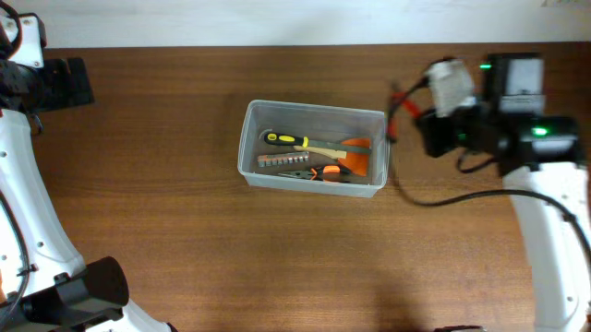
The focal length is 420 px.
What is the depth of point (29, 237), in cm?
40.6
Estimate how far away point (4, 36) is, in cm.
48.4
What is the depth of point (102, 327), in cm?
51.3
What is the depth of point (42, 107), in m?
0.58
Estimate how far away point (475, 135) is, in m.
0.56
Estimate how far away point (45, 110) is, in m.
0.58
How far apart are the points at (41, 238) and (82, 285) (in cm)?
6.1
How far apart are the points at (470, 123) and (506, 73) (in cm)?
8.4
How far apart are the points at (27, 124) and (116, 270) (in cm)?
19.3
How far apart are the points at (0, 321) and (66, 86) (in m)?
0.32
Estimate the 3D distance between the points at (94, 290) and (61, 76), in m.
0.32
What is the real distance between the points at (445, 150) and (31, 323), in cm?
55.5
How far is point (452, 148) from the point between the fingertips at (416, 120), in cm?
10.4
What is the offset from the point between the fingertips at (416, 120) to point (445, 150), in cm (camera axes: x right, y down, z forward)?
1.8, 5.5, -8.9
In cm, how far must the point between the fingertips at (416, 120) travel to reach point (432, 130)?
10.8
